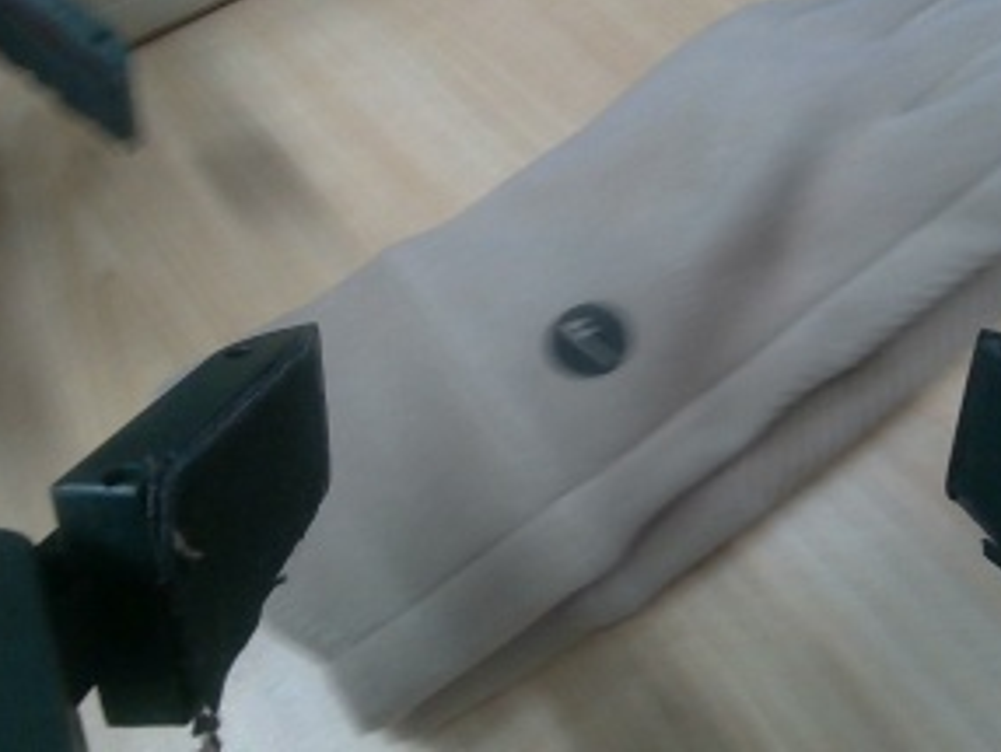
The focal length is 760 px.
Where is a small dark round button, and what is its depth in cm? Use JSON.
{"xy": [586, 334], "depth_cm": 14.0}
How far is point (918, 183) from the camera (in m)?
0.150
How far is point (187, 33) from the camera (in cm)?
26.1
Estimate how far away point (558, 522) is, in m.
0.129
